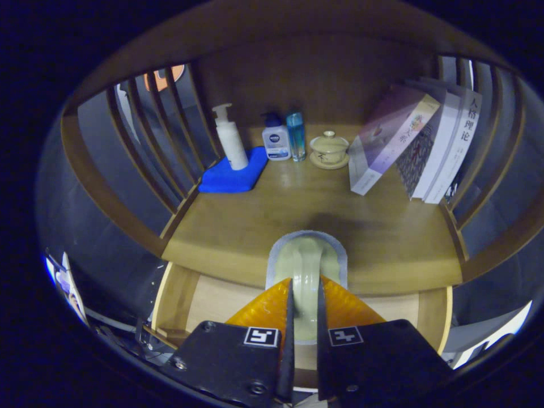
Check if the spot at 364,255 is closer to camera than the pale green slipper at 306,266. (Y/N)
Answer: N.
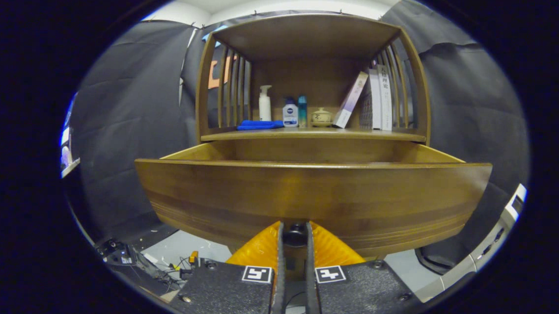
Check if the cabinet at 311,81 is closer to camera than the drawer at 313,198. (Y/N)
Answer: N.
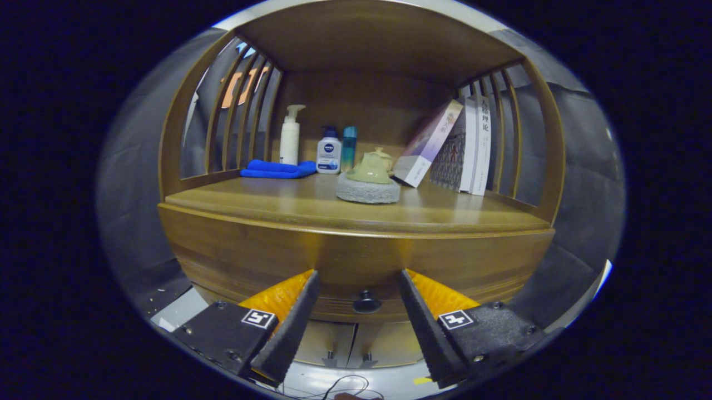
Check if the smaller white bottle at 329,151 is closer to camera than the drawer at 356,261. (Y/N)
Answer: N.
